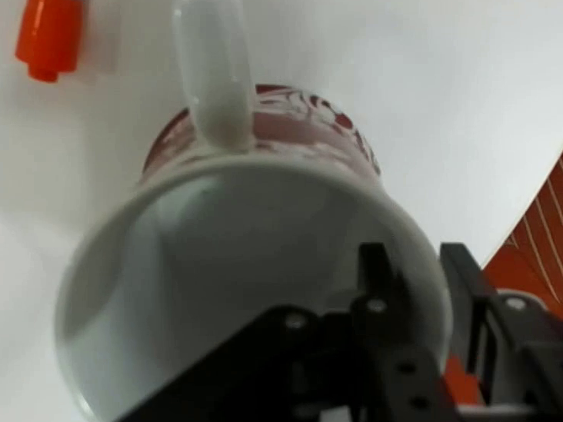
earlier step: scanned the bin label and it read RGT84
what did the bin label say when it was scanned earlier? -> the bin label read RGT84.
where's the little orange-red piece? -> on the white surface, next to the mug
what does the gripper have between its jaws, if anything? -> the rim of a mug is between its black jaws.
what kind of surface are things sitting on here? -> they're on a plain white surface, like a tabletop.
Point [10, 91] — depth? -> 198 millimetres
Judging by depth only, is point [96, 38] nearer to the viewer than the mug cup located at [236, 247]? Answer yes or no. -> yes
